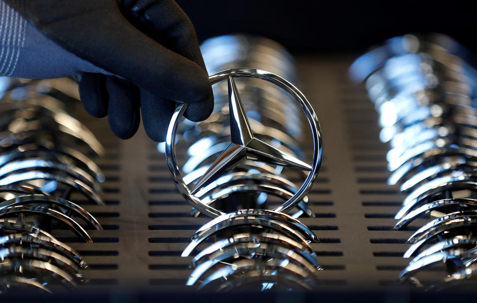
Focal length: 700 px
**Edge to edge, how wide is the chrome ring of emblem @ (242, 143) (centimetres)? Digits only.**
8.0

**How far apart, point to point, are the three-pointed star emblem @ (244, 146) and the chrome ring of emblem @ (242, 143) (centimetres)? Digits only.**
0.2

